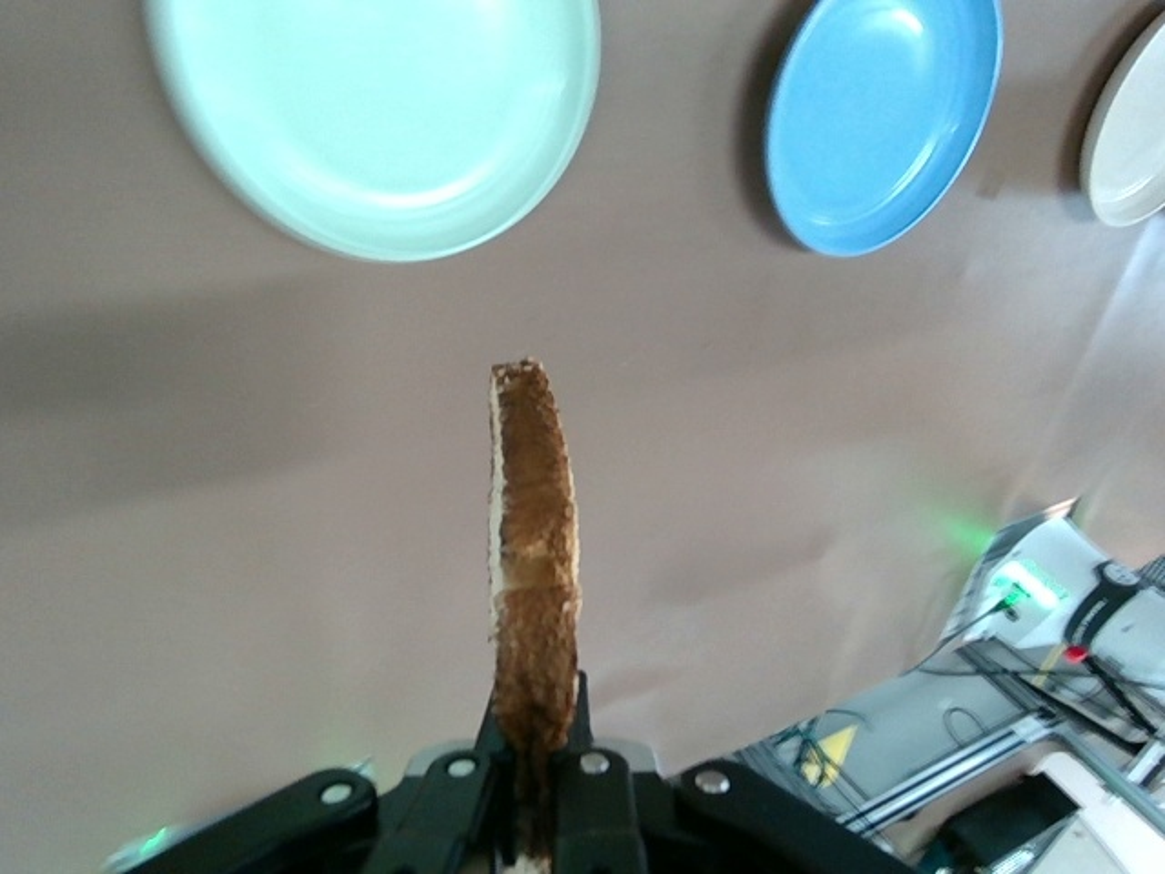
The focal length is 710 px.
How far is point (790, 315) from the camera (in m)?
0.567
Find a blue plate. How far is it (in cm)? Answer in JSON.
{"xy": [883, 119], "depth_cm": 49.7}
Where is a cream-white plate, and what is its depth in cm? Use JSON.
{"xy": [1129, 137], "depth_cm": 62.8}
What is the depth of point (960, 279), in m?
0.637
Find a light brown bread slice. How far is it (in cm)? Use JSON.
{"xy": [532, 548], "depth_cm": 13.4}
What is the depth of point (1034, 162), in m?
0.599
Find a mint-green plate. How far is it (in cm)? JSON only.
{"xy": [374, 110], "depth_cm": 35.5}
